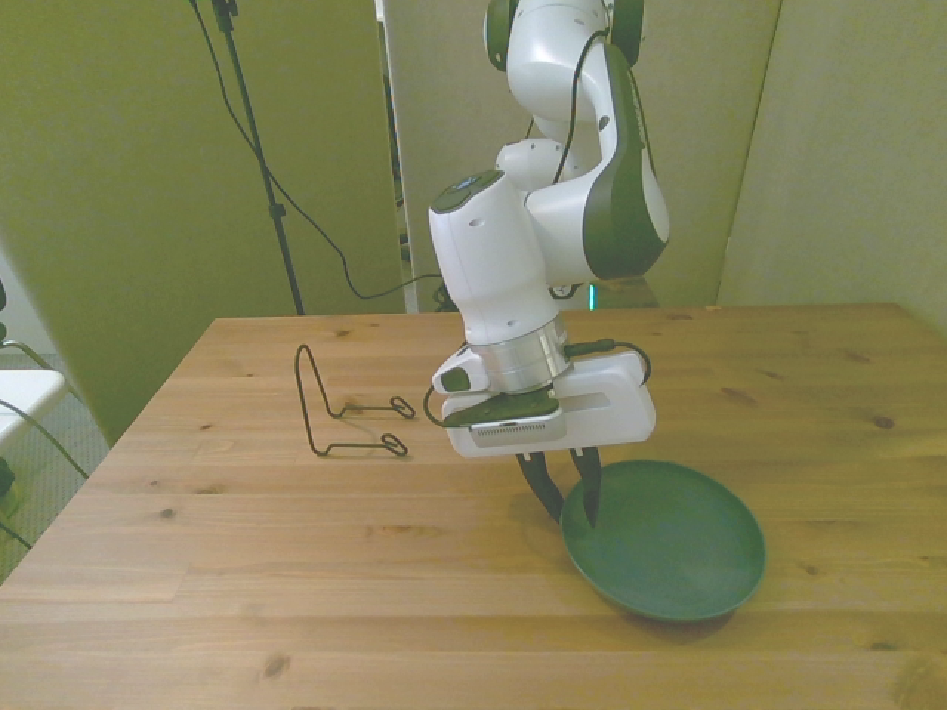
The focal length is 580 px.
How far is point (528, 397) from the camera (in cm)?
51.1
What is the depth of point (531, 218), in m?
0.519
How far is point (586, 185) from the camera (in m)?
0.496
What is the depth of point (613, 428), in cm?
50.6
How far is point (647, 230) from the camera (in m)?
0.478
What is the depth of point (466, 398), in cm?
54.3
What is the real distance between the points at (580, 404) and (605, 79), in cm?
30.8
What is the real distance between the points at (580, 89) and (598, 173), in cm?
12.9
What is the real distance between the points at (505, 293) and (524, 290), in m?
0.017
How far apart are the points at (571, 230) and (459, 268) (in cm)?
10.6
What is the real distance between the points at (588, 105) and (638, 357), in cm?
27.7
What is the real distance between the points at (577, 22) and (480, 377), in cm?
38.0
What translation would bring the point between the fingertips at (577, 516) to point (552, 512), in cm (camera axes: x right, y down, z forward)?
-2.6, -0.6, -0.4
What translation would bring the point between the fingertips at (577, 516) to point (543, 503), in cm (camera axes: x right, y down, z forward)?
-3.5, -1.5, -0.5
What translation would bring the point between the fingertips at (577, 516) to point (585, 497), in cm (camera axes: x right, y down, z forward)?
0.2, -2.7, -2.9
